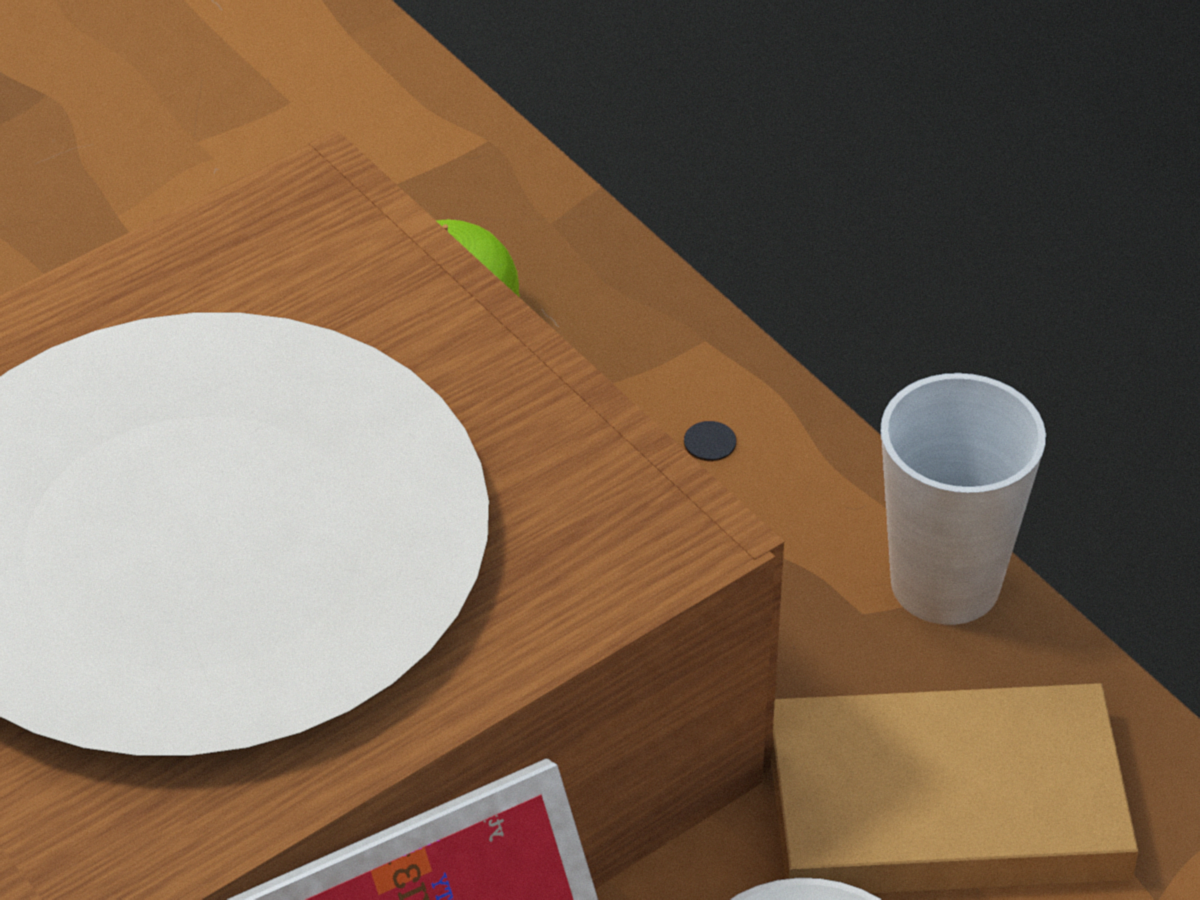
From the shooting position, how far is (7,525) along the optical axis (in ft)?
4.226

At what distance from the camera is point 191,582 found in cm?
127.0

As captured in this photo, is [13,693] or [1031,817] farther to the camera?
[1031,817]

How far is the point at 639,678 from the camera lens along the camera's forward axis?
1.275 meters

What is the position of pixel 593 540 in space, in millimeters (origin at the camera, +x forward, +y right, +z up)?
(1291, -3, -37)

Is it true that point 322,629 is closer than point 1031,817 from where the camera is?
Yes

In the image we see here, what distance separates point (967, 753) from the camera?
4.517ft

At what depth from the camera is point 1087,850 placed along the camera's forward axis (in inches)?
52.82

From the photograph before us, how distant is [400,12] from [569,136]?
492mm

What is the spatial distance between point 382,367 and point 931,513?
25.0 cm

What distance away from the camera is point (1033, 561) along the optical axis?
1.985 meters

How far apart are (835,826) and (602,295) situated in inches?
14.17

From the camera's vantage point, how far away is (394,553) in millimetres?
1274

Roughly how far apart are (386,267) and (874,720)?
291 millimetres

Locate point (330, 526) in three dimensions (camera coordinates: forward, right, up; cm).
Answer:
(129.1, -10.9, -3.1)

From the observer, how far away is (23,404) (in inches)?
52.21

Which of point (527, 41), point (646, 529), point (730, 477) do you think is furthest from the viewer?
point (527, 41)
